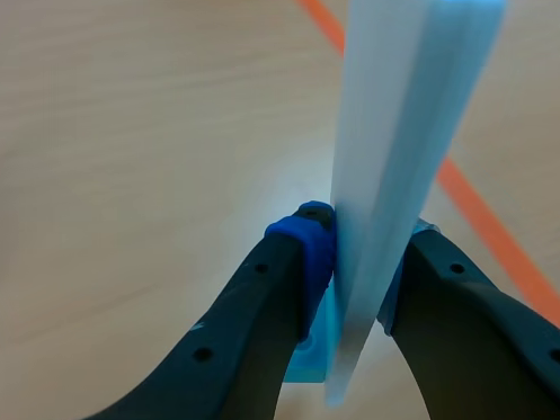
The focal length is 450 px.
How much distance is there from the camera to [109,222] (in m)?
0.252

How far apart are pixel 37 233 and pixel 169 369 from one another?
212 mm

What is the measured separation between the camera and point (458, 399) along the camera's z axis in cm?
8.3

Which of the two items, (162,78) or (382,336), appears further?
(162,78)

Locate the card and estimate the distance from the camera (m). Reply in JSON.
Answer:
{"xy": [410, 115], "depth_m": 0.055}

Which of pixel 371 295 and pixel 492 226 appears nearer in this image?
pixel 371 295

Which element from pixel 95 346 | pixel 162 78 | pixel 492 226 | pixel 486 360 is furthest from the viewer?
pixel 162 78

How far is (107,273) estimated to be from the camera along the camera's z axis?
0.235 metres

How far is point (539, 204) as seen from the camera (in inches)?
10.61

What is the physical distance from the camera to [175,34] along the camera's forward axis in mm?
347

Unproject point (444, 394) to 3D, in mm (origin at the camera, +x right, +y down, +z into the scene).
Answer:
(33, 38, 88)

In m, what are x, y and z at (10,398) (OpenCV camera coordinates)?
(-0.117, 0.082, 0.201)

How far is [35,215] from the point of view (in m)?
0.252

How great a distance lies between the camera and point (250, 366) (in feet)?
0.241

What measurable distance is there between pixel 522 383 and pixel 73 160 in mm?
270

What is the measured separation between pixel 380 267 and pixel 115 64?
0.302 m

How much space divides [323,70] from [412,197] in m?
0.286

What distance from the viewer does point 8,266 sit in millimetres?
235
